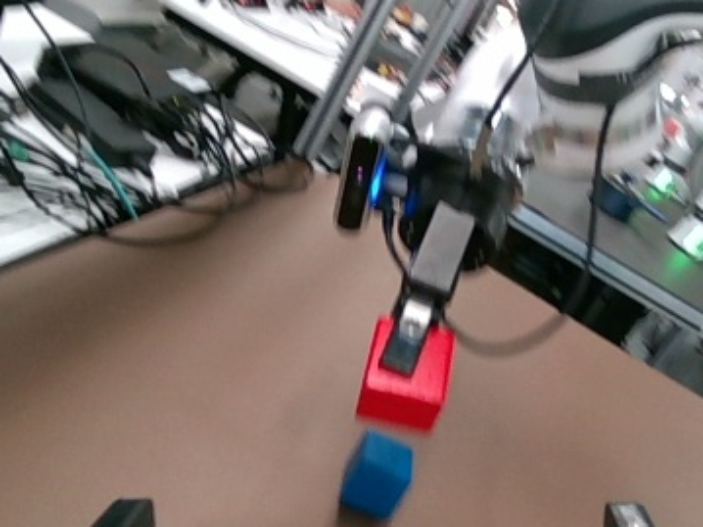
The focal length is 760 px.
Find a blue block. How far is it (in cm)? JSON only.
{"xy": [378, 471], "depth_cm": 68.3}
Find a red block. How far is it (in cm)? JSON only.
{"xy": [392, 398], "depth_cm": 57.7}
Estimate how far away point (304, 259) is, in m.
1.101
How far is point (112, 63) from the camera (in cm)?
120.2
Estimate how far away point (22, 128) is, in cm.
97.3
